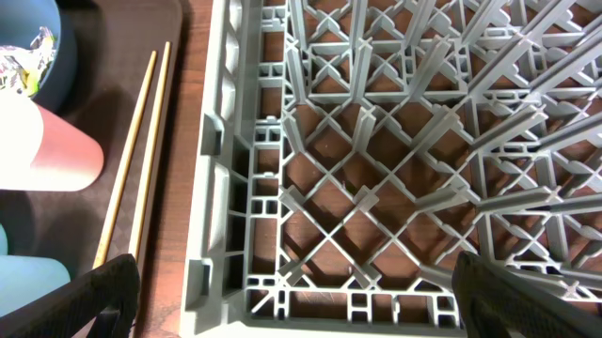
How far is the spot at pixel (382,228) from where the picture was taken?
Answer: 10.1 inches
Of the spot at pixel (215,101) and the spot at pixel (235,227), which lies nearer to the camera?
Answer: the spot at pixel (215,101)
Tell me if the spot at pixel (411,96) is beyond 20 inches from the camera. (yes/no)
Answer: no
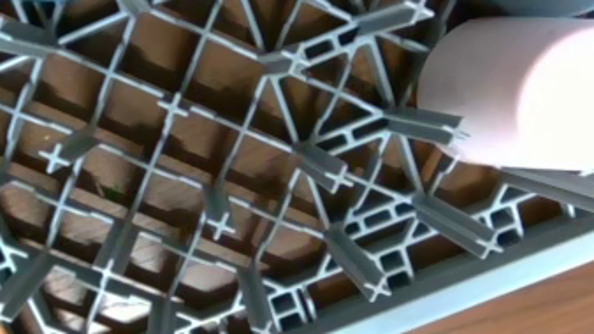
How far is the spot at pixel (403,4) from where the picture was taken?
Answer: 10.3 inches
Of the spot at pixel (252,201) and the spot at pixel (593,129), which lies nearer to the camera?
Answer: the spot at pixel (593,129)
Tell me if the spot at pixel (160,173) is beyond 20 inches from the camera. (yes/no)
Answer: no
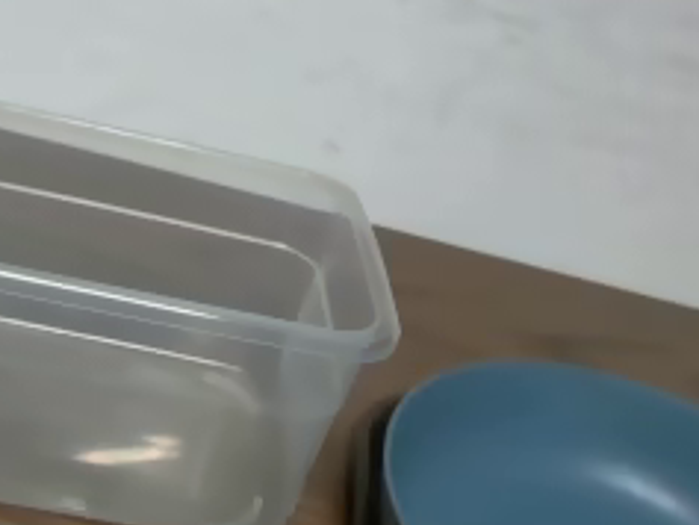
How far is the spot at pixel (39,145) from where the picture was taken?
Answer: 15.3 inches
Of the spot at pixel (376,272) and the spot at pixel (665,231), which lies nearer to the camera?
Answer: the spot at pixel (376,272)
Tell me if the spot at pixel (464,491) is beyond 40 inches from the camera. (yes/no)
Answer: no
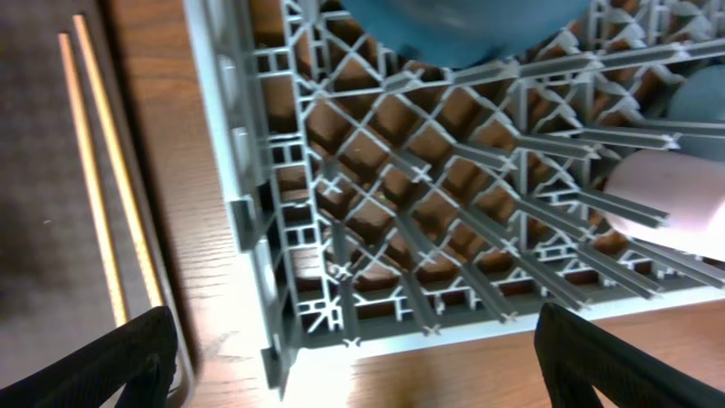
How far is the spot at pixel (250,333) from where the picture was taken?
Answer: 13.0 inches
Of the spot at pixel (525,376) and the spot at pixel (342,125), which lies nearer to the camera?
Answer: the spot at pixel (342,125)
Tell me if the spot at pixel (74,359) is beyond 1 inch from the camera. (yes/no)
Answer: yes
